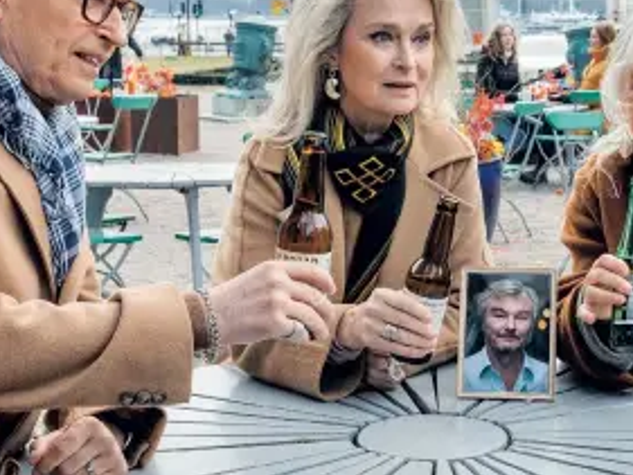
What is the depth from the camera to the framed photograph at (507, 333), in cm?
258.8
